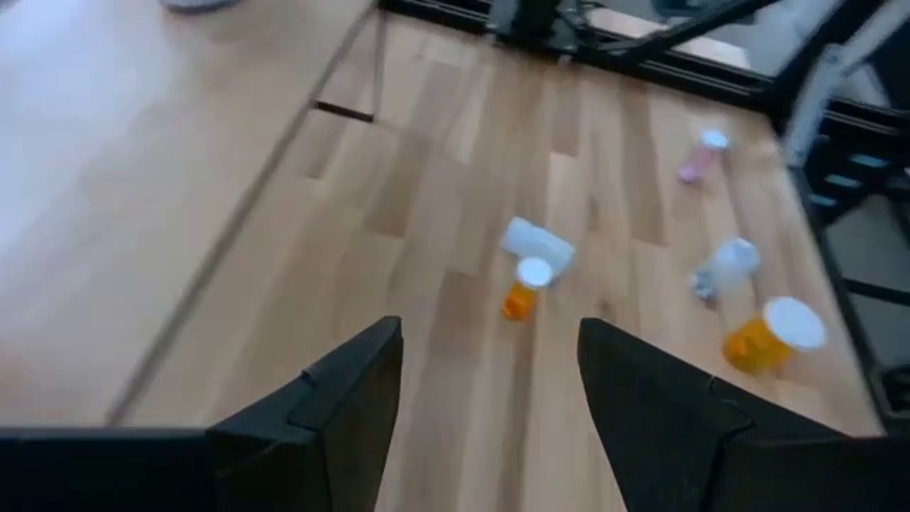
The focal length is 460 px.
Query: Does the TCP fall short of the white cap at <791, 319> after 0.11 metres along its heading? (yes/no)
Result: Yes.
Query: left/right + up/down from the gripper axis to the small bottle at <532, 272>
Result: Right by 0.045 metres / down by 0.072 metres.
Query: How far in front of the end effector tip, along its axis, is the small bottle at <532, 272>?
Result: 0.229 metres.
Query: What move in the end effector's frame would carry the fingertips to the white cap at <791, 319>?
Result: Right by 0.255 metres / down by 0.113 metres / forward by 0.231 metres.
